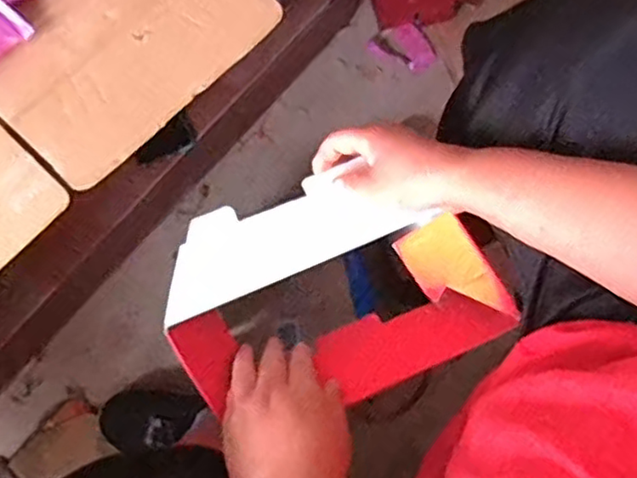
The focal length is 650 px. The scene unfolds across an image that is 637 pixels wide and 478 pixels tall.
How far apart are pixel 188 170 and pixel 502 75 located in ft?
1.61

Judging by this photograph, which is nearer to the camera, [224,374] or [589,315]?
[589,315]

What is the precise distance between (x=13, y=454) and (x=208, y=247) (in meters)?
0.54

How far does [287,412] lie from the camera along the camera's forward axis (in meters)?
0.48

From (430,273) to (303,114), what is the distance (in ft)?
1.55

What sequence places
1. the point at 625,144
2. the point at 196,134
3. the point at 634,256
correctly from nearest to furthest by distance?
the point at 634,256, the point at 625,144, the point at 196,134

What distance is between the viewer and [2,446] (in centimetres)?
89.0

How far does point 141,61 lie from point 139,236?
431 mm

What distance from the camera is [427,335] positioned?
586 mm

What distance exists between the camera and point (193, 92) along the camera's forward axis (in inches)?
20.90

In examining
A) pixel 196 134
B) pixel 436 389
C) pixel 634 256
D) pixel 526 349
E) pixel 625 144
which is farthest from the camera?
pixel 196 134

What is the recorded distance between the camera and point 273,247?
21.92 inches

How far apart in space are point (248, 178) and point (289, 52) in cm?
19.5

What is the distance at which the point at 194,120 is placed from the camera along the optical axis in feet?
2.81

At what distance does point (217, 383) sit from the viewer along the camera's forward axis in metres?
0.54

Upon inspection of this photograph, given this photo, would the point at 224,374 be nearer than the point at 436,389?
Yes

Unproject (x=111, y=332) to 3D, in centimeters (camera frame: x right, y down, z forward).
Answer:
(-28.7, 13.0, 93.2)

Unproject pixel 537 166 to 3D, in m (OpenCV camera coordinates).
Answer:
(0.154, -0.051, 0.452)

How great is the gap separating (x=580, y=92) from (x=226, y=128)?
1.738ft

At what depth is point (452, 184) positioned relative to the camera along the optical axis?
1.560ft

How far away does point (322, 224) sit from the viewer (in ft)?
1.83

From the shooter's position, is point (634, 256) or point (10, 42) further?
point (10, 42)

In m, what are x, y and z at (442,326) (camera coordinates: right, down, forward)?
(0.112, 0.079, 0.586)
